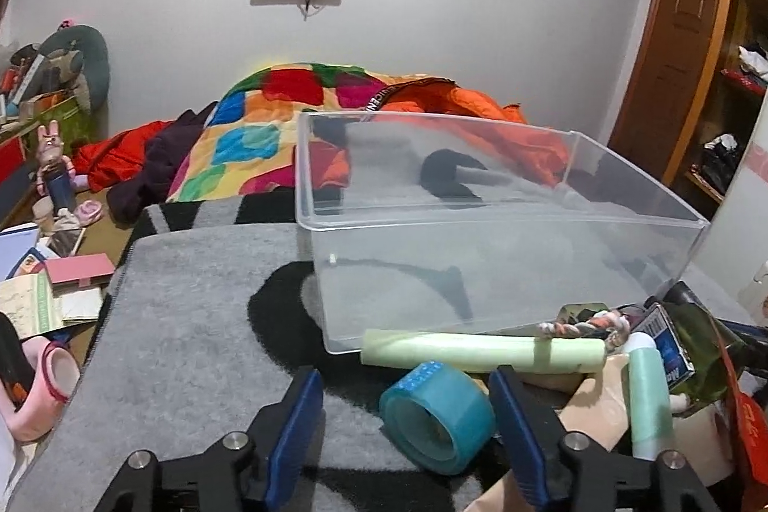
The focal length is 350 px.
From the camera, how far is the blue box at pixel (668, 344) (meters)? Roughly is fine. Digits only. 0.15
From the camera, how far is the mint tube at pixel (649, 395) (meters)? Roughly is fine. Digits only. 0.12
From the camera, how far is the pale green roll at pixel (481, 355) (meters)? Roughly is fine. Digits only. 0.14
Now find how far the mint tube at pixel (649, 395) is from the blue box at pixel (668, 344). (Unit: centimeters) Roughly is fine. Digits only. 4
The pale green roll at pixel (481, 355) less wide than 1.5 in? yes
